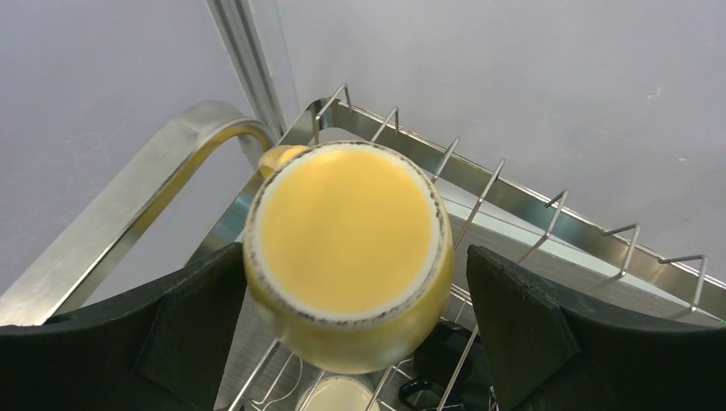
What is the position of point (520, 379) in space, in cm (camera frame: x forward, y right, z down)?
(9.9, 4.3, 4.7)

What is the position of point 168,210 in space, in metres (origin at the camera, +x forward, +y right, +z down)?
(0.457, -0.242, 0.003)

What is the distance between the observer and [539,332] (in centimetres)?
8.8

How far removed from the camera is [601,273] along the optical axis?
55.1cm

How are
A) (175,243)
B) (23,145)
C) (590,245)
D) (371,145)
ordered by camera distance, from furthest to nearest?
(175,243) > (23,145) > (590,245) > (371,145)

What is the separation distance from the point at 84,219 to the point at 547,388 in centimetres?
15.7

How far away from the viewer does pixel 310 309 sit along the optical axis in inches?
3.77

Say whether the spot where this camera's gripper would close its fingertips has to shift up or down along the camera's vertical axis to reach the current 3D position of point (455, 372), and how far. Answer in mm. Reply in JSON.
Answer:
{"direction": "down", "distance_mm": 152}

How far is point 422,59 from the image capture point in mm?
386

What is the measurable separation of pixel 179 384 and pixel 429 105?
0.405 metres

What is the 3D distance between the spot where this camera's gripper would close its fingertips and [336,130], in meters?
0.115

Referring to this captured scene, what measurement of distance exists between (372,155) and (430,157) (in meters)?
0.102

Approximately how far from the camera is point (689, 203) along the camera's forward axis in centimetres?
39.6

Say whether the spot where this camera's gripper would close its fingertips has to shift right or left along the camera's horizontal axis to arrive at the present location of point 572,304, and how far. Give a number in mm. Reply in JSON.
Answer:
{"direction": "right", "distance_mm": 51}

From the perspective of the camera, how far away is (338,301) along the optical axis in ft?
0.315

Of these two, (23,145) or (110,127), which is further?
(110,127)

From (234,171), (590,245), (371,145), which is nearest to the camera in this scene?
(371,145)

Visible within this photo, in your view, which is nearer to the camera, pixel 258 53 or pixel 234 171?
pixel 258 53

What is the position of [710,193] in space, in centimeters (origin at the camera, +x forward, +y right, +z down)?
(37.4, 35.5, -1.5)

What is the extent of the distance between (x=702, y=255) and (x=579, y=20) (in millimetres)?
375

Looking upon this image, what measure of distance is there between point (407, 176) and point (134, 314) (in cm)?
7.7

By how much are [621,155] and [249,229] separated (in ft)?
1.351

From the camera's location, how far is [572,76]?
32.9 cm

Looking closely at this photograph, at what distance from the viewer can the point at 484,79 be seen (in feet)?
1.226

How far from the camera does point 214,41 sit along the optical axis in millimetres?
413

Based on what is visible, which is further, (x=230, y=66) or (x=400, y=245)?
(x=230, y=66)

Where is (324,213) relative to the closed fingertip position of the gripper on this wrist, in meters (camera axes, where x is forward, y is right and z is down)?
(-0.044, -0.008, -0.016)
